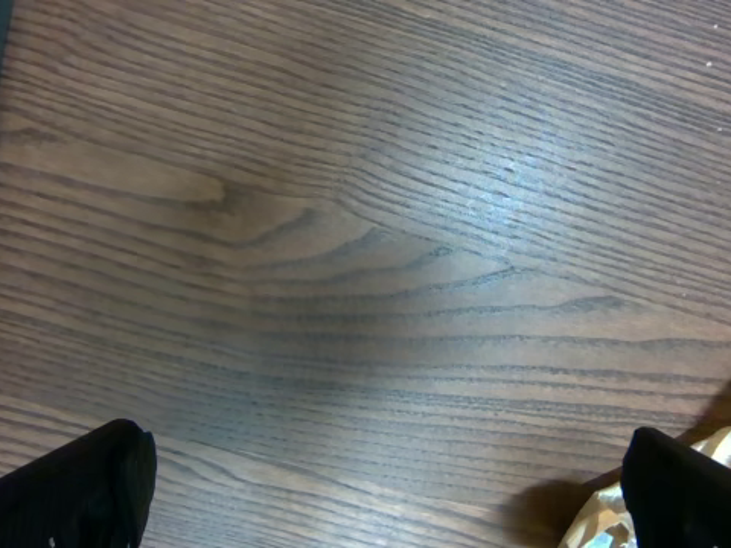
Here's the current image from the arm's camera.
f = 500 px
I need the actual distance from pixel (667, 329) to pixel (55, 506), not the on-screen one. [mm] 242 millimeters.
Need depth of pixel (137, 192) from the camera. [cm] 21.7 centimeters.
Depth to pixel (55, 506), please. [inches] 2.9 inches.
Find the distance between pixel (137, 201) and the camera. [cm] 21.7 centimeters.
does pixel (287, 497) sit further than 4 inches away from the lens Yes.
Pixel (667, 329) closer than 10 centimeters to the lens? No.
